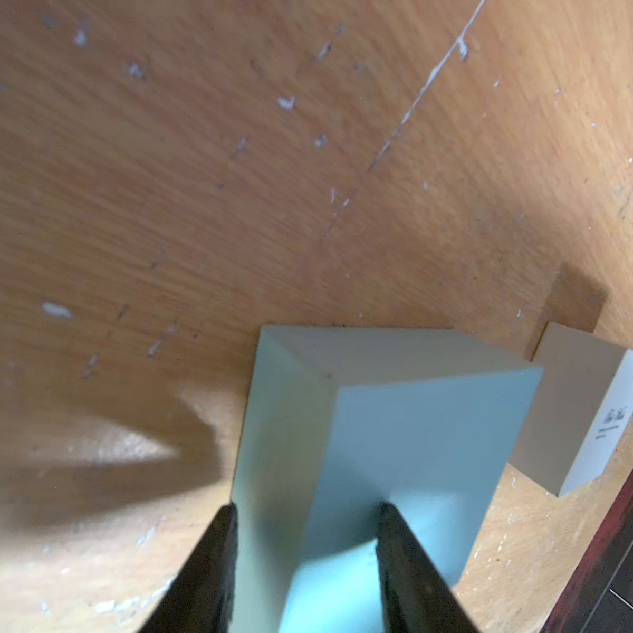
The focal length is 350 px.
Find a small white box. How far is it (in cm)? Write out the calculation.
Location: (598, 374)
Edge pixels: (544, 487), (604, 340)
Size in the image = √((604 - 544)² + (487 - 340)²) = 159 px
True size ≈ 7.9 cm
Depth = focal length × true size / size in the image = 350 × 7.9 / 159 = 17.4 cm
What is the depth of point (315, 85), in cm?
8.4
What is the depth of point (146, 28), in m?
0.064
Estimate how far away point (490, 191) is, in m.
0.132
